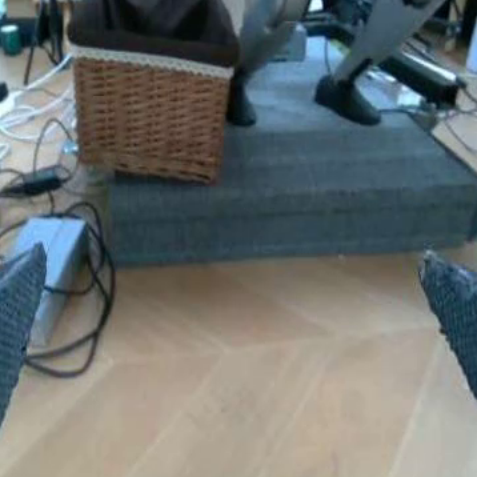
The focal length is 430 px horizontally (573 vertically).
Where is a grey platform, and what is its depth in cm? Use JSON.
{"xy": [312, 183], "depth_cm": 90.8}
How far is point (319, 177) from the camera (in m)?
0.927
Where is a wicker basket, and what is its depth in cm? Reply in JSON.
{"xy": [149, 109], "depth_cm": 84.3}
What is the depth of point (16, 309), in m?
0.105
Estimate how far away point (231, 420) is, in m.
0.656
